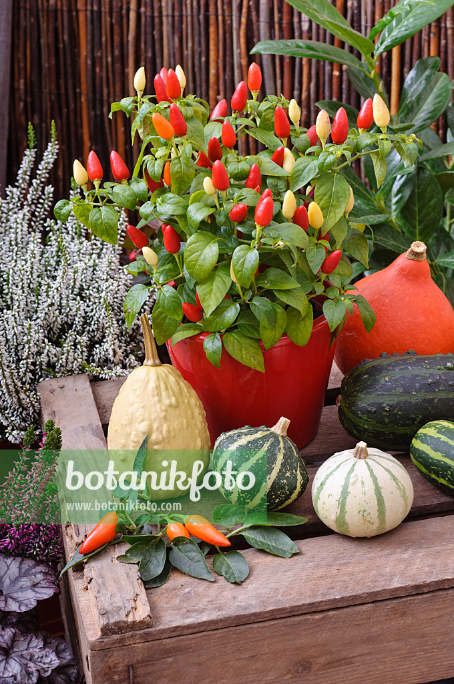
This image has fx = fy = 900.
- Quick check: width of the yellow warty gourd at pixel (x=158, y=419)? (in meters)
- 0.086 m
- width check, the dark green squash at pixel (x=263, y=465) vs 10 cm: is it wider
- No
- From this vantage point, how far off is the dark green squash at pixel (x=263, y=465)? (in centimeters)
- 76.6 cm
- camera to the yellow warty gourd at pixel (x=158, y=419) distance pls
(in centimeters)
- 79.2 cm
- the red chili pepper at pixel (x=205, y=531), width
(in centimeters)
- 1.5 cm
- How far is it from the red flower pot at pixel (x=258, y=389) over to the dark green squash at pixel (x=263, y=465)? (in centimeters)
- 9.2 cm
